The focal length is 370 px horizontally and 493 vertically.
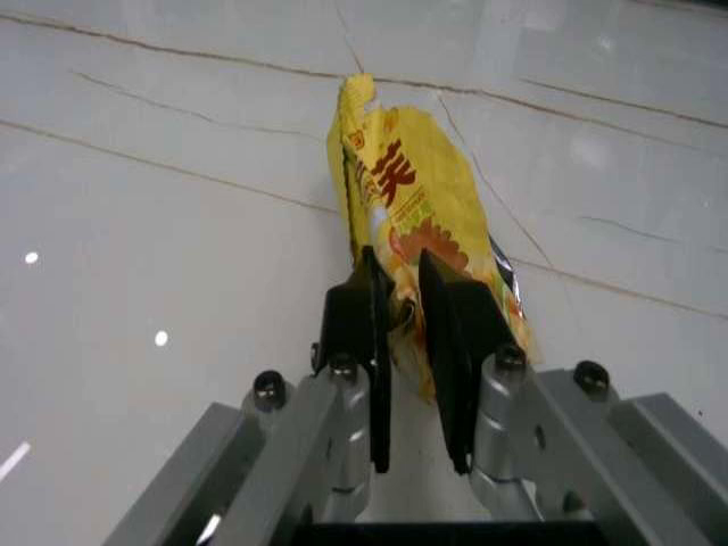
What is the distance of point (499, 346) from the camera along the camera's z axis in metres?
0.088

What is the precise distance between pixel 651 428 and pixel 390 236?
0.081 metres

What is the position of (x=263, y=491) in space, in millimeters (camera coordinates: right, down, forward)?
(-15, 25, 58)

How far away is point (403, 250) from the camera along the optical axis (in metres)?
0.129

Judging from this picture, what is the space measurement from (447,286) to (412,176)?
42 mm

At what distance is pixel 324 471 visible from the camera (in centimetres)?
7.2

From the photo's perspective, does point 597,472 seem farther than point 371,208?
No

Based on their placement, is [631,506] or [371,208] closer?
[631,506]

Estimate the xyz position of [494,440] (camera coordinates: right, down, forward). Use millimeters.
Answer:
(31, 28, 85)

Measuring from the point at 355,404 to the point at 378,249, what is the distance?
5.5 cm

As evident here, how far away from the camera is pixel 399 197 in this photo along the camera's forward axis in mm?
132

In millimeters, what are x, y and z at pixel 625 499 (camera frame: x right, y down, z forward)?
(39, 25, 54)

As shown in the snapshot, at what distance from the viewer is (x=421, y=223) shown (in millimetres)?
132

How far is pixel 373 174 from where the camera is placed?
13.2 cm

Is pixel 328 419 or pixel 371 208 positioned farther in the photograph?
pixel 371 208

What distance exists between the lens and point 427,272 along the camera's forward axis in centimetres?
11.8

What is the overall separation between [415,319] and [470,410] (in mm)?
35

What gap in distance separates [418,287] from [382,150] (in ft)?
0.128

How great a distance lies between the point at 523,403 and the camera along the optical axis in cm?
7.9

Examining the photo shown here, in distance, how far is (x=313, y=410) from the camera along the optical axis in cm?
7.3
